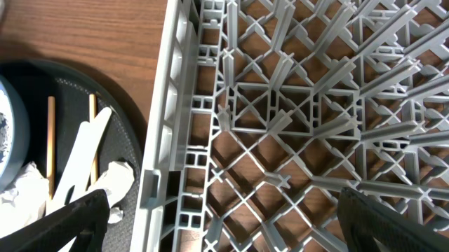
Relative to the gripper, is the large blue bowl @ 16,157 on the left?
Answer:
Yes
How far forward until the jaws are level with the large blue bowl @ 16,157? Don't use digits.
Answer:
Fourteen centimetres
